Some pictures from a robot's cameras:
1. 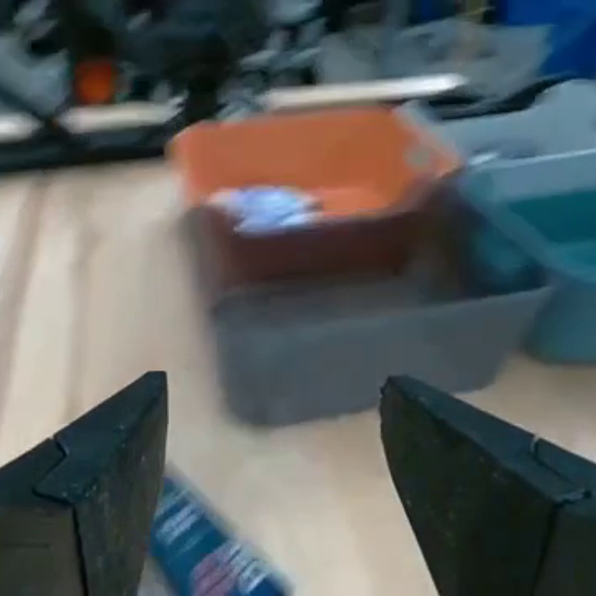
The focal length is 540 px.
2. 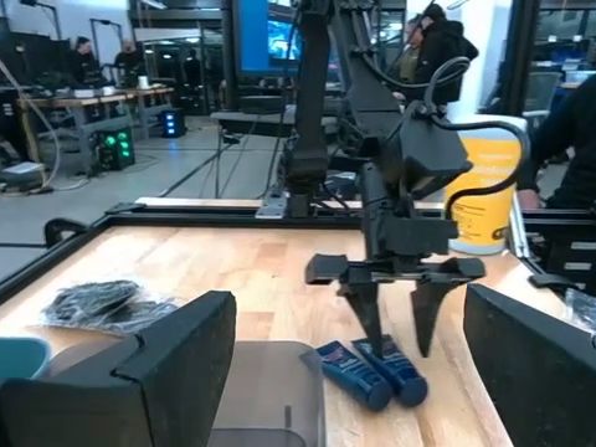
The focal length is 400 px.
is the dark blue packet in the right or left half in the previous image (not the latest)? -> Left.
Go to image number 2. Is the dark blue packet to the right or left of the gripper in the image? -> Right.
